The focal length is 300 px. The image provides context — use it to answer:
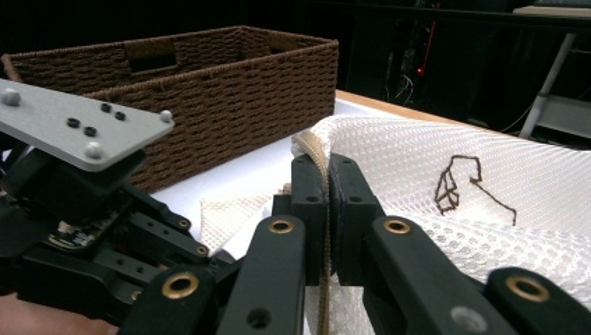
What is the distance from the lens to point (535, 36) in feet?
4.279

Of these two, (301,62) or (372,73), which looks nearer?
(301,62)

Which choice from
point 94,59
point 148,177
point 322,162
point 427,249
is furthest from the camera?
point 94,59

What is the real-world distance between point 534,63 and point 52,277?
5.702ft

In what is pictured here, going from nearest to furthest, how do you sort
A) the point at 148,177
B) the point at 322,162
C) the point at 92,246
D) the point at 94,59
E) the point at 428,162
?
1. the point at 322,162
2. the point at 92,246
3. the point at 428,162
4. the point at 148,177
5. the point at 94,59

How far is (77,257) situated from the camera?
0.142 m

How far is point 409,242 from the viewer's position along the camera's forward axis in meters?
0.064

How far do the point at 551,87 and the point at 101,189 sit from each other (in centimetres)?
167.5

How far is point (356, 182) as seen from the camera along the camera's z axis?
8.8cm

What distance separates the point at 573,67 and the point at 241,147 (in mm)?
1513

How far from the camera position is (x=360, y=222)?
0.077 m

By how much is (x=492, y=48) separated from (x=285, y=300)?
5.447ft

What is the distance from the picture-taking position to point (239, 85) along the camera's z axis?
1.174ft

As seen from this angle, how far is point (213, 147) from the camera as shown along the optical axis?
368 mm

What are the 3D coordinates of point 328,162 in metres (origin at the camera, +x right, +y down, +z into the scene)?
(0.012, -0.002, 0.109)

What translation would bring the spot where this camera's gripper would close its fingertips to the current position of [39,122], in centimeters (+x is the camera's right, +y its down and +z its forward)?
(-10.6, -2.4, 0.2)

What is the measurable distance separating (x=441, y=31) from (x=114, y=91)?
5.486ft

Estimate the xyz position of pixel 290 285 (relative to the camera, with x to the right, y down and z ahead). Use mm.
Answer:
(-1, 21, 54)

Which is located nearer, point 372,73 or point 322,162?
point 322,162

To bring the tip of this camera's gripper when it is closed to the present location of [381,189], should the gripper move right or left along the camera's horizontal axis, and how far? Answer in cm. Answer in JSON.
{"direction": "right", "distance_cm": 5.3}

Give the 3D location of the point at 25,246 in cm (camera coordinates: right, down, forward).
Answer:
(-11.6, 3.4, 13.0)

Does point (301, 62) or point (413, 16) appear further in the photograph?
point (413, 16)

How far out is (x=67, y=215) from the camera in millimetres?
133

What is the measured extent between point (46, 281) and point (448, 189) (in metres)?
0.247

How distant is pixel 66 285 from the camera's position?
0.136 metres

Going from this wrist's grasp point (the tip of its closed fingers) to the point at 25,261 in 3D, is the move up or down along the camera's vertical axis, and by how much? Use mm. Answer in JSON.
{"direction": "down", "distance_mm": 34}

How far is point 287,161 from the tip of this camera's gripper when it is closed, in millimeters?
281
